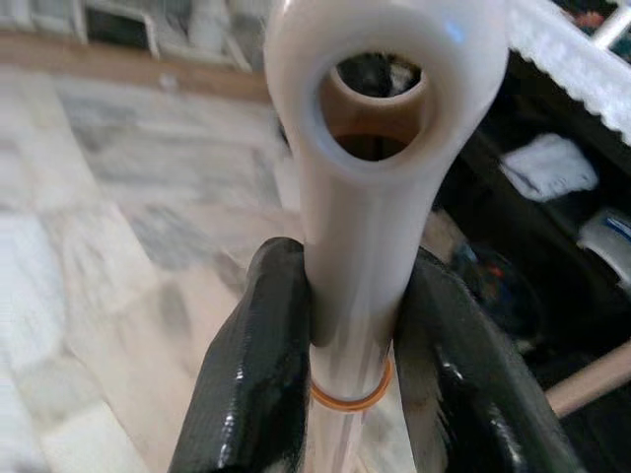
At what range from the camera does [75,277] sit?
0.85 meters

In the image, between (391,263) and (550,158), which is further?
(550,158)

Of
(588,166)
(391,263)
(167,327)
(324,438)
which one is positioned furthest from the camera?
(588,166)

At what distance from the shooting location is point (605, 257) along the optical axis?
893mm

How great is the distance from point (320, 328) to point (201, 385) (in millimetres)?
26

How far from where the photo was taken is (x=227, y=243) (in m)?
1.07

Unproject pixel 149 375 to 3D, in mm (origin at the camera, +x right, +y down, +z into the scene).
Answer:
(-341, 278, 796)

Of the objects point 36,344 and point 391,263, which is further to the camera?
point 36,344

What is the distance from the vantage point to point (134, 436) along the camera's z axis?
722mm

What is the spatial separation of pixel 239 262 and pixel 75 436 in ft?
1.64

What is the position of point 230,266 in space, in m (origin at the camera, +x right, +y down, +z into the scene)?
(-0.232, 0.079, 1.029)

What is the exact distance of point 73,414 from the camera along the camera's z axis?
0.70 metres

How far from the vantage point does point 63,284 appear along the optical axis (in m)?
0.84

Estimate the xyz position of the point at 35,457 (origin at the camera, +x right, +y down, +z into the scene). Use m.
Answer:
(-0.458, 0.356, 0.646)

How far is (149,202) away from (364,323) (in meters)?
1.08

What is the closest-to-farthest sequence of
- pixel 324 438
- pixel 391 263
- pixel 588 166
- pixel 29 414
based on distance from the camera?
pixel 391 263 → pixel 324 438 → pixel 29 414 → pixel 588 166

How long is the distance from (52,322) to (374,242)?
2.998 feet

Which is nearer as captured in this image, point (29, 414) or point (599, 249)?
point (29, 414)

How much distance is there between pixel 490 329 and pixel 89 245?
1007 millimetres

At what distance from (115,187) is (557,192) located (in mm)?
1123

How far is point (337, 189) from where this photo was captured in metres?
0.06

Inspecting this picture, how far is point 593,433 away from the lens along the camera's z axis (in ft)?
2.74

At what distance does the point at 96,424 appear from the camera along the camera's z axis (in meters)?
0.71
